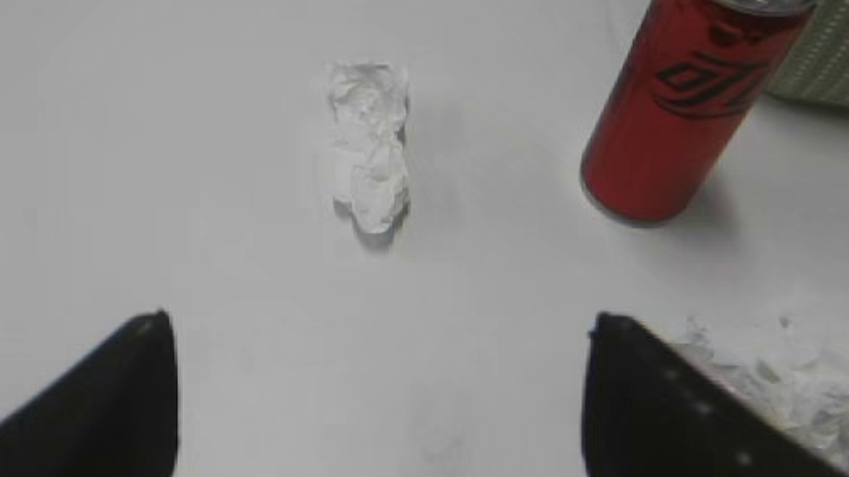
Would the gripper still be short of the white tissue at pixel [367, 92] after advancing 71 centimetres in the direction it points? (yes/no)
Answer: No
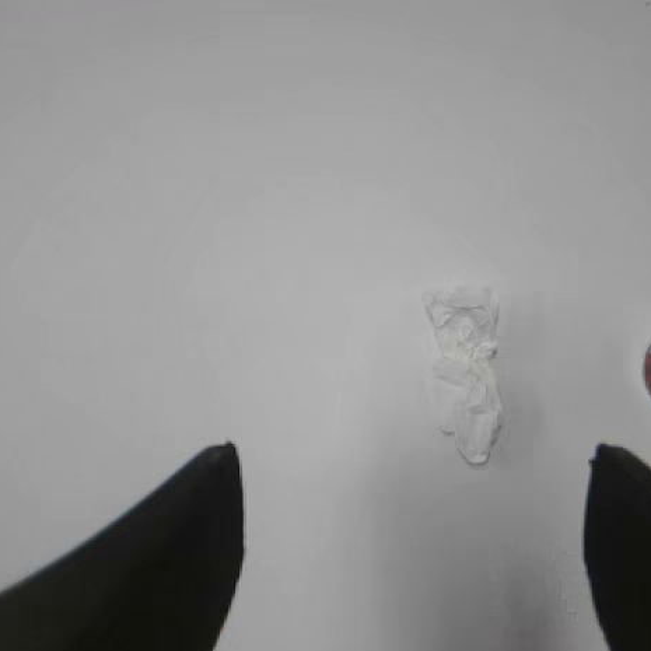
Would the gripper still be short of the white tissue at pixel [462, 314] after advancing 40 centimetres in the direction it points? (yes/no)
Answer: No
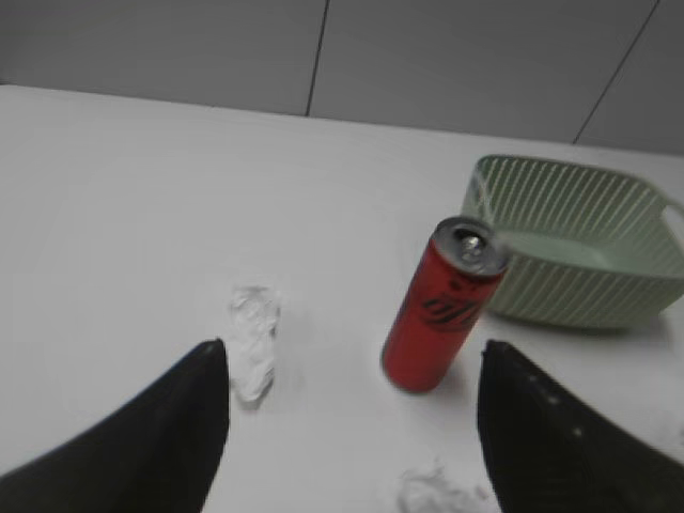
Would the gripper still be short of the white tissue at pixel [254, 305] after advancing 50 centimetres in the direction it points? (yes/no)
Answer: No
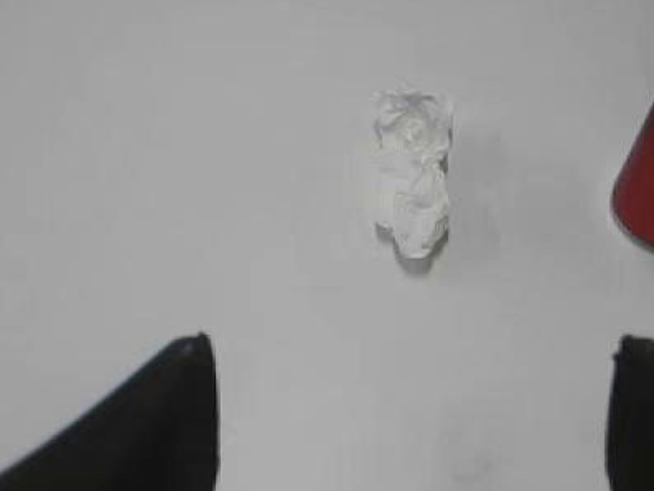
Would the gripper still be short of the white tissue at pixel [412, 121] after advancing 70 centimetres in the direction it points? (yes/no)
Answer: No
